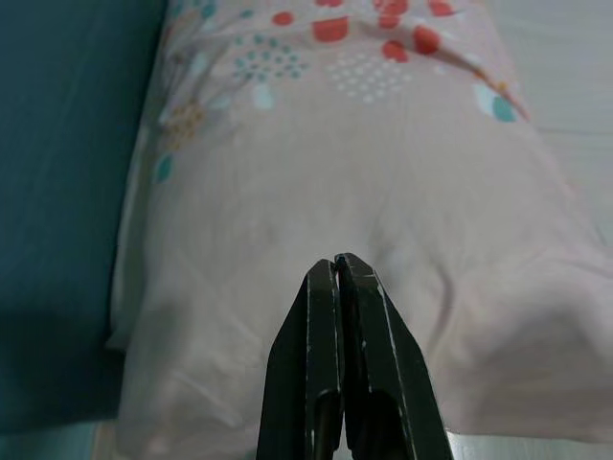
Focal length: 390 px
Tell me: the spot at pixel (189,77) or the spot at pixel (287,385), which is nearer the camera? the spot at pixel (287,385)
Tell me: the spot at pixel (261,345) or the spot at pixel (318,94), which is nearer the camera? the spot at pixel (261,345)
Tell me: the spot at pixel (113,103) or the spot at pixel (427,43), which is nearer the camera? the spot at pixel (427,43)
